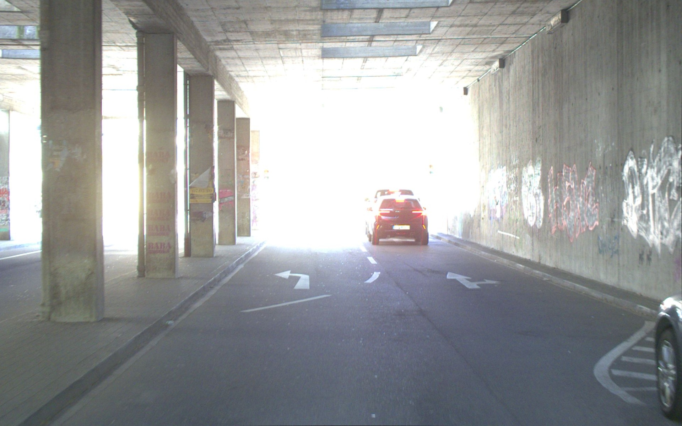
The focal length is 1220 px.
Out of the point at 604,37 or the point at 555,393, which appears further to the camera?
the point at 604,37

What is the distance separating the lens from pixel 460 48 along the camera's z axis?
28.6 metres

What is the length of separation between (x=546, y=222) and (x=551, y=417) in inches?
724

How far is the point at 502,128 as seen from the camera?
3346 centimetres

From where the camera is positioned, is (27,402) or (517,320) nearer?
(27,402)

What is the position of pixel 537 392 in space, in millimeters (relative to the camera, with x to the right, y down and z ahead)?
(1558, 1431, 9517)

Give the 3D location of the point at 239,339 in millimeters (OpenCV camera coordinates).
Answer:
(-1029, 1358, 12695)

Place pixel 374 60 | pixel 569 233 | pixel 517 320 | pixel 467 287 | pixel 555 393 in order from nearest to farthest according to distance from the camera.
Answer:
1. pixel 555 393
2. pixel 517 320
3. pixel 467 287
4. pixel 569 233
5. pixel 374 60

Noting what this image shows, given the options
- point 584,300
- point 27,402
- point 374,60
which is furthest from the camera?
point 374,60

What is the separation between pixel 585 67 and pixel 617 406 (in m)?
14.3

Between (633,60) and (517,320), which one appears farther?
(633,60)

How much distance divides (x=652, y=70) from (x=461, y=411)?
10387 mm

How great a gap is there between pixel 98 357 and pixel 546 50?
1776 centimetres

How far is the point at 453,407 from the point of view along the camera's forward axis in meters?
8.79

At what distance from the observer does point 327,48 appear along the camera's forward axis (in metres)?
28.0

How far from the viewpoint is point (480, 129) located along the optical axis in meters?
38.5

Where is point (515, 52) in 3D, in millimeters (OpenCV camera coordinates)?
(4302, -3778, 29588)

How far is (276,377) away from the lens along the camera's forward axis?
1012 cm

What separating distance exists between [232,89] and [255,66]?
87cm

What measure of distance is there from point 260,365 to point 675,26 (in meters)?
8.61

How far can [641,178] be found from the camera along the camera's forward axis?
18347mm

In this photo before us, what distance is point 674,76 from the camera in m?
16.5

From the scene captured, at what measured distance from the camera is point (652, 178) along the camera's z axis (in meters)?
17.7
